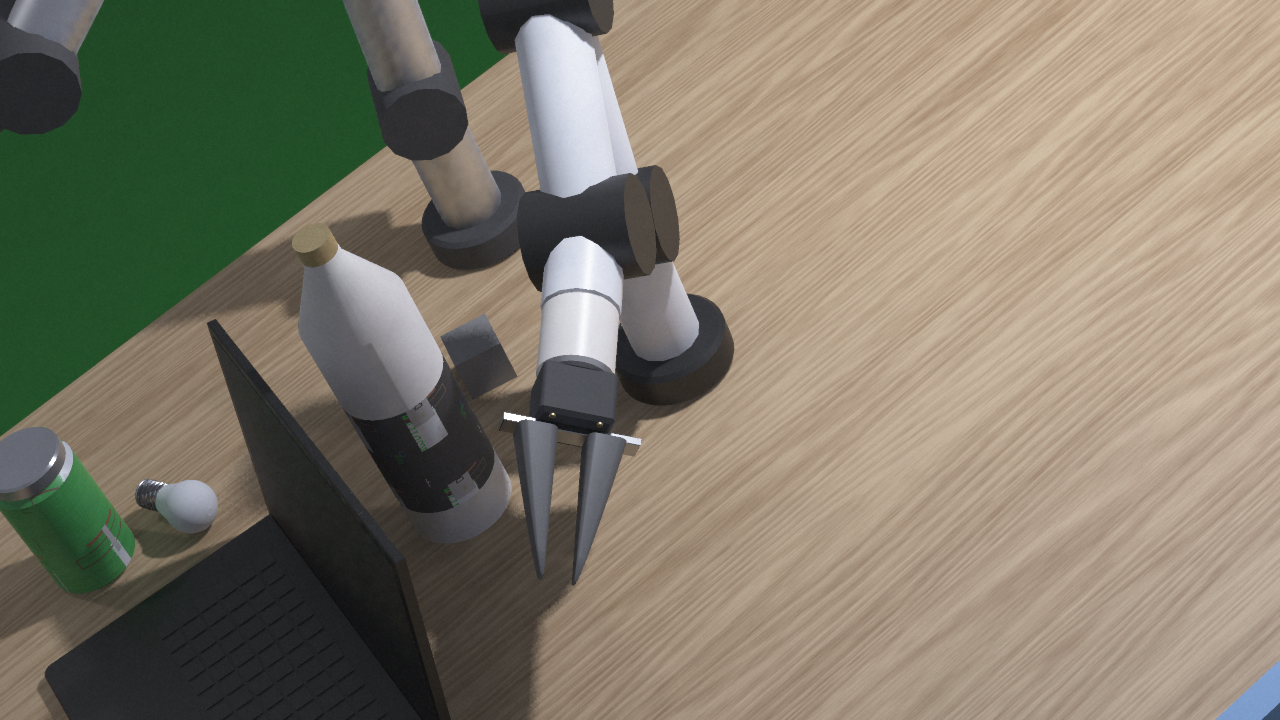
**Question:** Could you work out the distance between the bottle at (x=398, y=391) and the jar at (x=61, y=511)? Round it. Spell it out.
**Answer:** Thirty-four centimetres

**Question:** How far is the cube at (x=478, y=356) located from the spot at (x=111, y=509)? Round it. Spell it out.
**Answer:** Thirty-three centimetres

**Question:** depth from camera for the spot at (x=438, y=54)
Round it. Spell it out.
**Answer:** Two hundred fourteen centimetres

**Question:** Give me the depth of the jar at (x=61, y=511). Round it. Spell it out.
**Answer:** Two hundred three centimetres

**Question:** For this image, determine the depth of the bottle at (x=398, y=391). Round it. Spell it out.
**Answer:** One hundred eighty-nine centimetres

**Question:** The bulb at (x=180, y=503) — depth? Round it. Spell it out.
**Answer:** Two hundred eight centimetres

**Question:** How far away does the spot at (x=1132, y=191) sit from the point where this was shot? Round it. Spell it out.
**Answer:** Two hundred four centimetres

